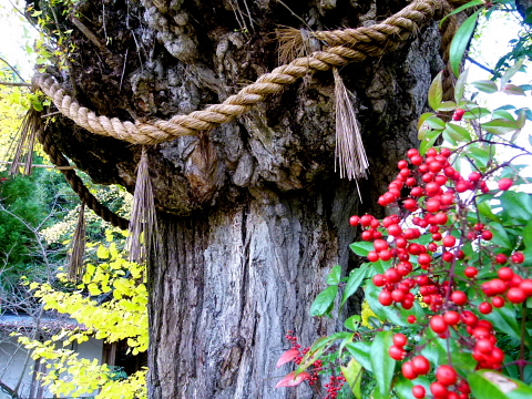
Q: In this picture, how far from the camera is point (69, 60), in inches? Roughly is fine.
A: 72
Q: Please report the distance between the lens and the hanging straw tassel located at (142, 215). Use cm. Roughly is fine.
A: 161
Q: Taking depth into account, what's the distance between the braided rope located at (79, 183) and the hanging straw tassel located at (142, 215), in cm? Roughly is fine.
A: 73
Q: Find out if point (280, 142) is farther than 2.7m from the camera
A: nope
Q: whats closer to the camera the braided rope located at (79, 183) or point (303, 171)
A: point (303, 171)
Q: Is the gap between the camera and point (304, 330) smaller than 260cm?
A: yep
